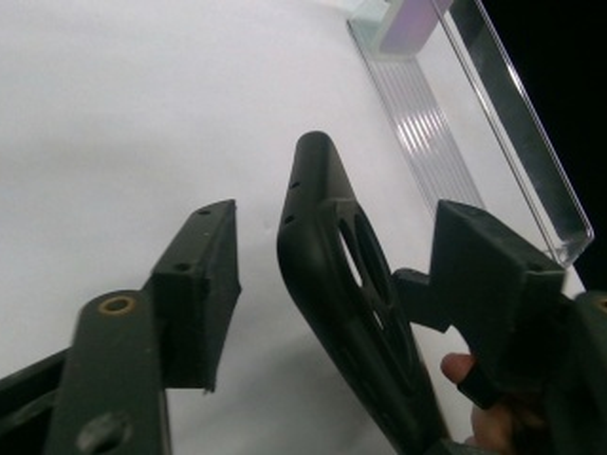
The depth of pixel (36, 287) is 15.2 centimetres.
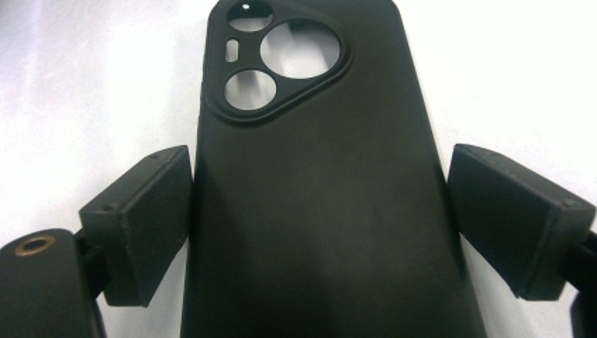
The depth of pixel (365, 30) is 10.6 centimetres.
